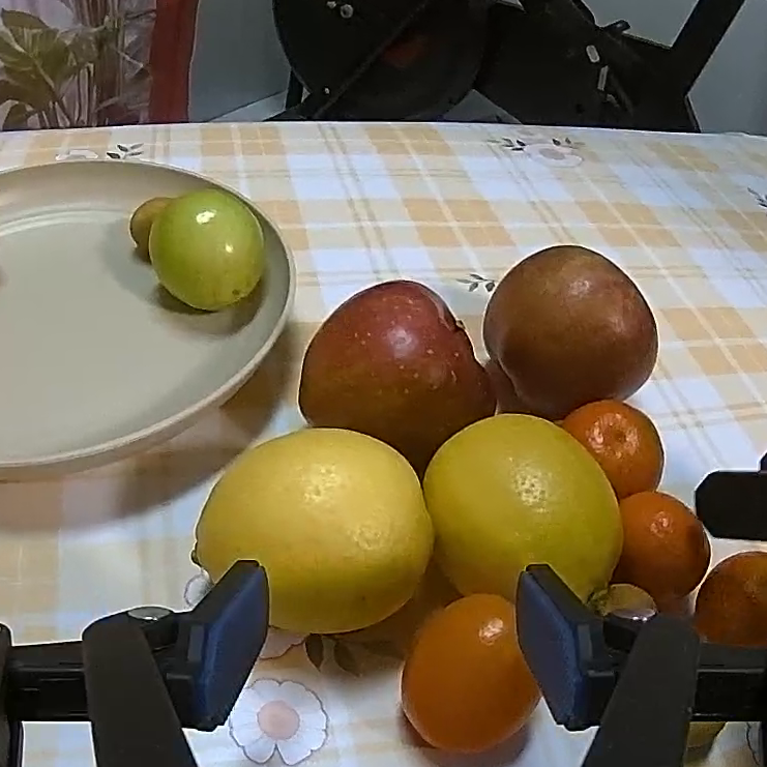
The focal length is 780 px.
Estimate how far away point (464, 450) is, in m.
0.215
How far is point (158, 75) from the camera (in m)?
0.964
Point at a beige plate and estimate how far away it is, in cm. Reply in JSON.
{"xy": [56, 365], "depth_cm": 27.7}
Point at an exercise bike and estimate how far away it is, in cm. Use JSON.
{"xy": [390, 20], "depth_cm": 128.8}
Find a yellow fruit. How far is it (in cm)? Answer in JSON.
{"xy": [327, 506], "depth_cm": 19.3}
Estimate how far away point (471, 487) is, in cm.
20.7
